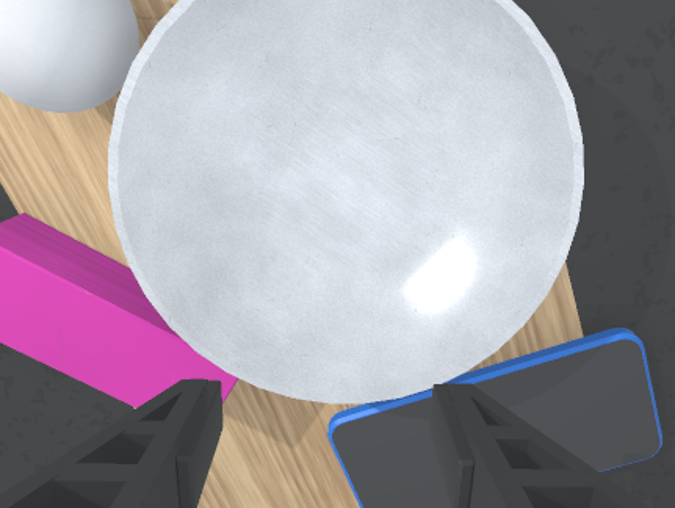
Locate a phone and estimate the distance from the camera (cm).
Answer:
[541,386], 22.5 cm

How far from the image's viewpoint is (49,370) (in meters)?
0.238

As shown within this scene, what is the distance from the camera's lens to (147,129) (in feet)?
0.559

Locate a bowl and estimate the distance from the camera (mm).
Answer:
(345,173), 201 mm

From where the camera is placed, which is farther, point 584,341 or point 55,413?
point 55,413

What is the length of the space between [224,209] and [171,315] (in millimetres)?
46

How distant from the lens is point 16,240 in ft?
0.636

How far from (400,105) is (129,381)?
0.147 m

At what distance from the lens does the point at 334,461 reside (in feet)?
0.823

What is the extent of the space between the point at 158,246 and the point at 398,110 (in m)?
0.099

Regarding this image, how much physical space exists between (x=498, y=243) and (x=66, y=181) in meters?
0.169

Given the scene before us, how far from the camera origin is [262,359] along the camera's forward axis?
0.195 metres

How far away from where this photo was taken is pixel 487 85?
17.5 cm

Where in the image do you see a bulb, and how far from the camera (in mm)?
(43,29), 145 mm

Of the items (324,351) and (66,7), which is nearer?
(66,7)

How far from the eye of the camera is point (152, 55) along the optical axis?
154 millimetres

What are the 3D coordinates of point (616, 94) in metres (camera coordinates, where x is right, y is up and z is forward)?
(0.103, 0.059, 0.193)

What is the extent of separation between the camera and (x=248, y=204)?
205mm

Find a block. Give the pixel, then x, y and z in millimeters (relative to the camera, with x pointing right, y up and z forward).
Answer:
(72, 312), at (-98, -22, 193)

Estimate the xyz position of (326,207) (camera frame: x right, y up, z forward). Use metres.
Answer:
(-0.004, 0.018, 0.205)
